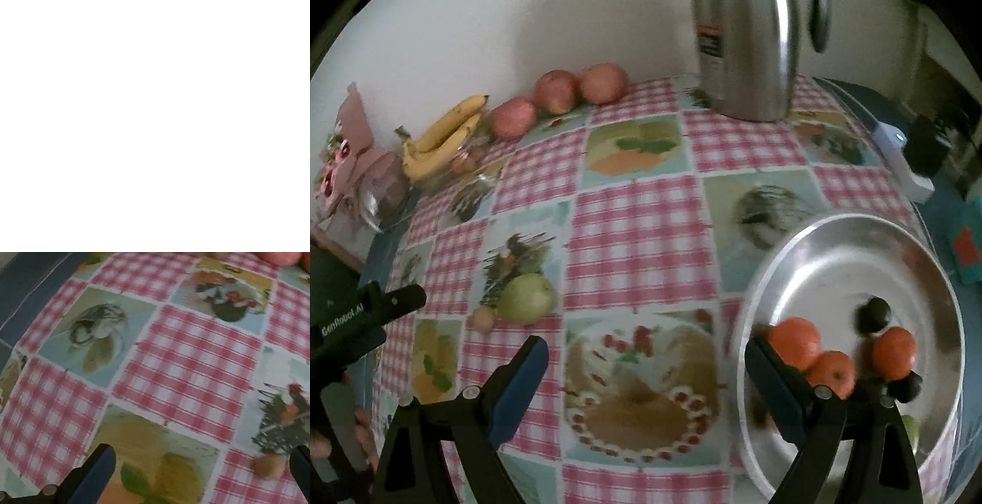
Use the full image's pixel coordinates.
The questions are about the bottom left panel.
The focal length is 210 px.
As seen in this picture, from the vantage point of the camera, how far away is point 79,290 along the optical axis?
0.26m

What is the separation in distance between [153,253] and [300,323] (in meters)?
0.23

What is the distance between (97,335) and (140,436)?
0.396 feet

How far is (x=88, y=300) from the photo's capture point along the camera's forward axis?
0.829 ft

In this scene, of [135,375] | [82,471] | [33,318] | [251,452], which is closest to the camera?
[82,471]

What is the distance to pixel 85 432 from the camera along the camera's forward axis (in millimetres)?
188

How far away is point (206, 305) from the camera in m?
0.23

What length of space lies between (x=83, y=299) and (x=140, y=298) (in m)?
0.08

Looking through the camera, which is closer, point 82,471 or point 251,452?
point 82,471

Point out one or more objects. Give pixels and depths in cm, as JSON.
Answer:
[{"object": "cloth", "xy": [190, 365], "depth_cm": 20.3}]

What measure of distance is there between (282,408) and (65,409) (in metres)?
0.22

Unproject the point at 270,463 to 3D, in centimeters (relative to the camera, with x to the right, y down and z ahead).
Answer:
(9.1, 7.1, 14.1)

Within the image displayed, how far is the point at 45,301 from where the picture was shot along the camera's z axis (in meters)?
0.27

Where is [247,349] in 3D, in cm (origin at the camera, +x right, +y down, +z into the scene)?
(9.7, -3.1, 20.4)

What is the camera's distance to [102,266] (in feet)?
0.91

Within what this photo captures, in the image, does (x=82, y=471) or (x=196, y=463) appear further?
(x=196, y=463)

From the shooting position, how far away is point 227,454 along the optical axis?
0.549ft

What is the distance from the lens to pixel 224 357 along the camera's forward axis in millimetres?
203
